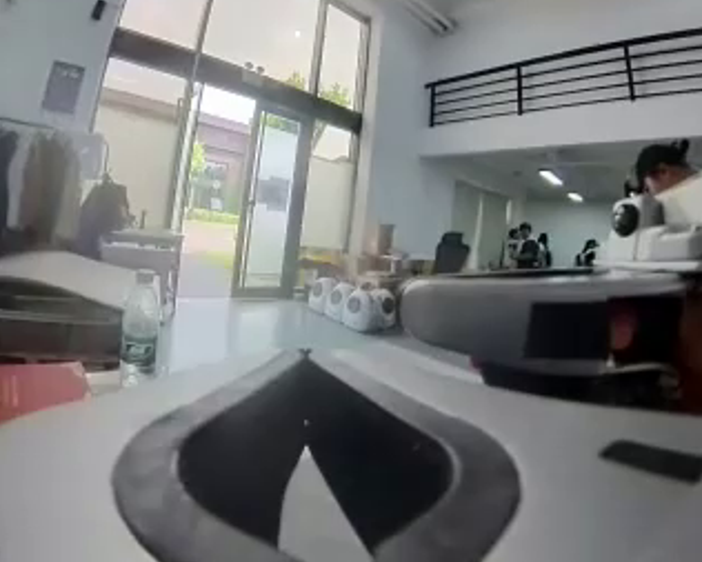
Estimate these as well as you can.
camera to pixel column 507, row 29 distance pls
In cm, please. 407.5
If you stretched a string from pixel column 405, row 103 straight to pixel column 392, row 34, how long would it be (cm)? 118.1
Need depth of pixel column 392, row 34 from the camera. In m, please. 4.466
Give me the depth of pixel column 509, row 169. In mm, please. 5462
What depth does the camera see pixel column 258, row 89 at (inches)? 137.1
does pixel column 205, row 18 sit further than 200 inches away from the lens nope
